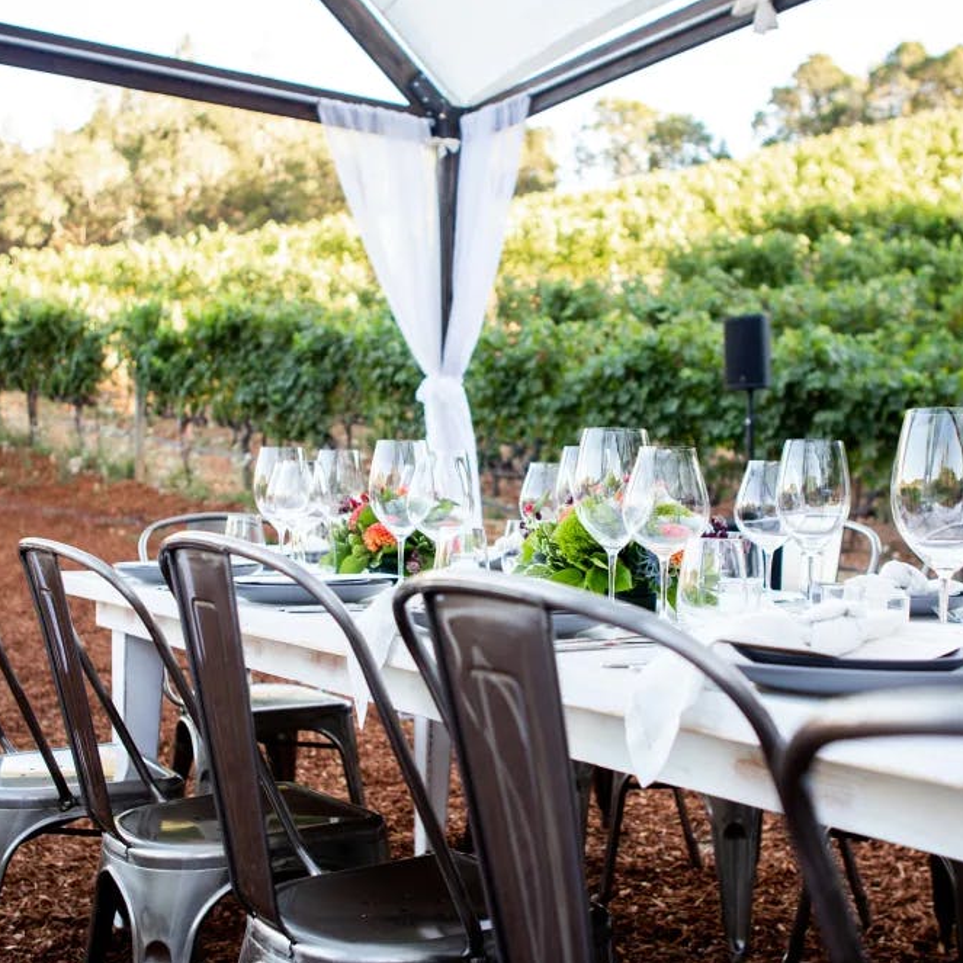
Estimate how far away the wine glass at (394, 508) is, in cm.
236.4
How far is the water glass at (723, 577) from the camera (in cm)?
165.1
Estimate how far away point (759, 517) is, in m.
1.779
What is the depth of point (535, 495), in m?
2.495
